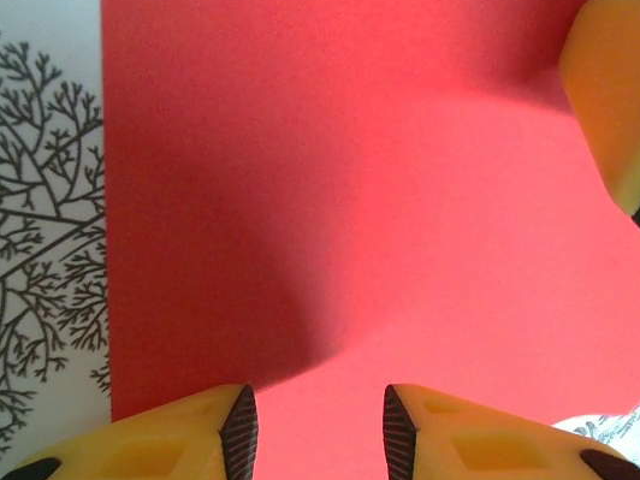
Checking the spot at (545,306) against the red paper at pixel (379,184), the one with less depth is the red paper at pixel (379,184).
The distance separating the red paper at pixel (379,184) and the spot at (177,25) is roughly 4.8 cm.
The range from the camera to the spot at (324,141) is 8.6 cm.
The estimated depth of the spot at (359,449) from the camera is 12.0 cm.
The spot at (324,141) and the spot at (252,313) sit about 3.5 cm from each other.
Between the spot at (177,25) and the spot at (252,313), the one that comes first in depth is the spot at (177,25).
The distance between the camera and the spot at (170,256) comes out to 7.7 cm.
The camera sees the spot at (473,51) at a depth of 9.6 cm.
